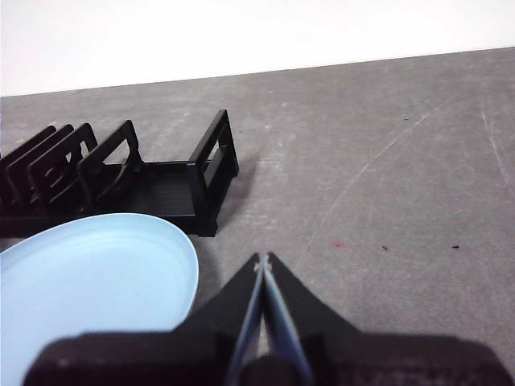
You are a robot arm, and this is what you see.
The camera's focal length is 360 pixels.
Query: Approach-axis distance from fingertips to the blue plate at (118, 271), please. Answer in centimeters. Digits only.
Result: 16.4
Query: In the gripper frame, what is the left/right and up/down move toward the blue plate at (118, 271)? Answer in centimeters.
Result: 12.6 to the left and 10.5 down
